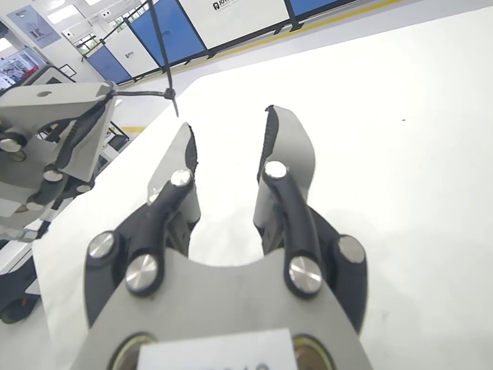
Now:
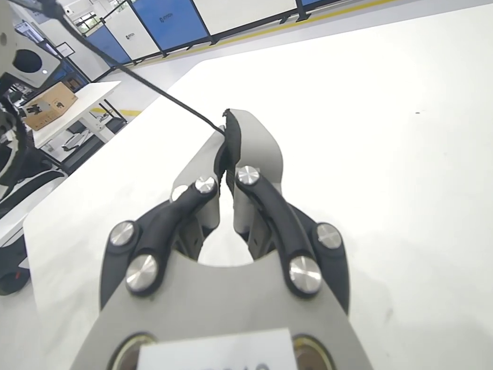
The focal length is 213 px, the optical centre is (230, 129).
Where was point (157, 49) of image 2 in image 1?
[155, 65]
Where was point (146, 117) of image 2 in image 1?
[150, 132]
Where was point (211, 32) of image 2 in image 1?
[208, 46]
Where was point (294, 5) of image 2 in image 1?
[287, 16]
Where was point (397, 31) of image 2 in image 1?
[382, 39]
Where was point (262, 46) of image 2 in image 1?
[258, 57]
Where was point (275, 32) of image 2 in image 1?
[270, 42]
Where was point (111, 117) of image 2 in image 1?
[114, 134]
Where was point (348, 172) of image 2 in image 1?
[343, 176]
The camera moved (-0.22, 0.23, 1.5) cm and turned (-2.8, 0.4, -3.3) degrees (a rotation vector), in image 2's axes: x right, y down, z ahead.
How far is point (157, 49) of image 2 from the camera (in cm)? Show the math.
Match in image 1: (155, 65)
Lens distortion: small
Without the rotation = (155, 65) rotated by (2.8, -0.4, 3.3) degrees = (156, 49)
Parallax in x = 156 - 157 = -1 px, too small to triangulate
Depth ~ 393.2 cm
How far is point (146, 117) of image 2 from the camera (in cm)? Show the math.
Match in image 1: (150, 132)
Lens distortion: small
Without the rotation = (150, 132) rotated by (2.8, -0.4, 3.3) degrees = (148, 117)
Parallax in x = 148 - 146 = 2 px, too small to triangulate
Depth ~ 52.3 cm
